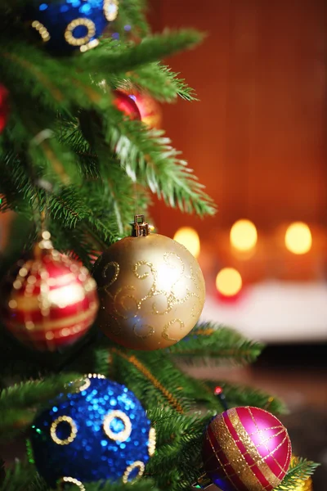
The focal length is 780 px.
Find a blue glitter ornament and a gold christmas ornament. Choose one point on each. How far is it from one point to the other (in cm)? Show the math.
Blue glitter ornament: at (92, 436), depth ≈ 51.5 cm
Gold christmas ornament: at (149, 290), depth ≈ 53.7 cm
Gap in the image plane ≈ 10.2 cm
Depth gap = 53.7 − 51.5 = 2.2 cm
Distance = √(gap in the image plane² + depth gap²) = √(10.2² + 2.2²) = 10.4 cm
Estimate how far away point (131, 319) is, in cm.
53.8
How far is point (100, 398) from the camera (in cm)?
52.5
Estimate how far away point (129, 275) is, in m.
0.54
